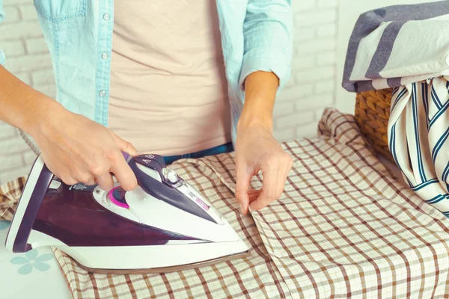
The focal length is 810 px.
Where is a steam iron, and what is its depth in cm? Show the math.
Pixel: (123, 222)
Edges: (15, 213), (239, 238)
Apparent size = √((239 − 15)² + (238 − 213)²) = 225 px
Physical size ≈ 28.8 cm
Depth = focal length × physical size ÷ apparent size = 810 × 28.8 ÷ 225 = 103.7 cm
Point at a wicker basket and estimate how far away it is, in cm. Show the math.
Pixel: (375, 118)
Edges: (370, 90), (382, 155)
Apparent size = √((382 − 370)² + (155 − 90)²) = 66 px
Physical size ≈ 10.3 cm
Depth = focal length × physical size ÷ apparent size = 810 × 10.3 ÷ 66 = 126.4 cm
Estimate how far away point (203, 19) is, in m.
1.228
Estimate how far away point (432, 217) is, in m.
1.093
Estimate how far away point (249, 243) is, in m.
1.076
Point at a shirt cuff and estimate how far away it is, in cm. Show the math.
Pixel: (265, 66)
Edges: (242, 64), (290, 68)
Apparent size = √((290 − 242)² + (68 − 64)²) = 48 px
Physical size ≈ 7.1 cm
Depth = focal length × physical size ÷ apparent size = 810 × 7.1 ÷ 48 = 119.8 cm
